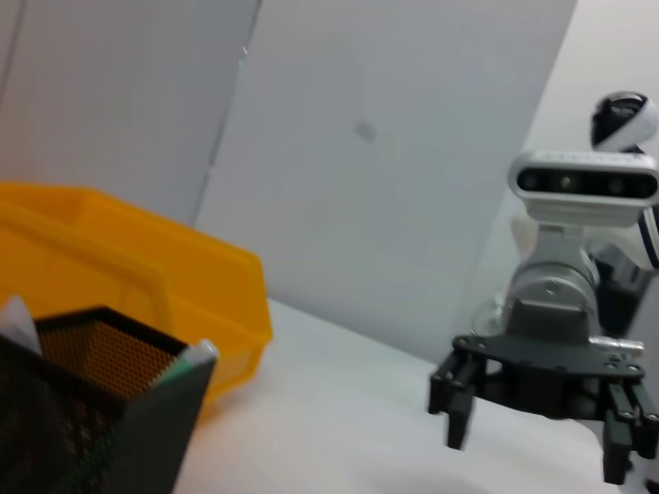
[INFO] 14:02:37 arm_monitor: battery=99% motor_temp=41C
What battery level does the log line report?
The log line reports a battery level of 99%.
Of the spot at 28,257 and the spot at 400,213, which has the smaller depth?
The spot at 28,257.
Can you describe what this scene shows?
A robot arm with a black gripper and a camera mounted above it hangs over a white surface on the right. On the left are a yellow-orange plastic bin and a dark mesh container with a few things in it. Plain pale panels stand behind them.
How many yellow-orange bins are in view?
There is one yellow-orange bin.
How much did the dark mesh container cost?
The photo doesn't show what the mesh container cost, so I can't tell.
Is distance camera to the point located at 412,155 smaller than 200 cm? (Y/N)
Y.
